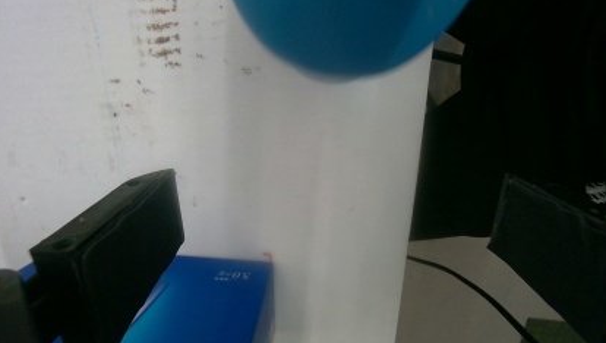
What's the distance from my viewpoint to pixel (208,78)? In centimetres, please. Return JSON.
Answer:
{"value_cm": 29.2}
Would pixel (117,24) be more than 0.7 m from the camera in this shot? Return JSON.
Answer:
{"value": false}
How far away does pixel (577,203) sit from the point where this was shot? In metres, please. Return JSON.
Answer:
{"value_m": 0.070}
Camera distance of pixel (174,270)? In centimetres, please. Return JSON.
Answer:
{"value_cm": 31.9}
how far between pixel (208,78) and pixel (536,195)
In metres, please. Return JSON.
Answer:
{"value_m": 0.275}
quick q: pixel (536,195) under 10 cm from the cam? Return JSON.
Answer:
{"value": true}
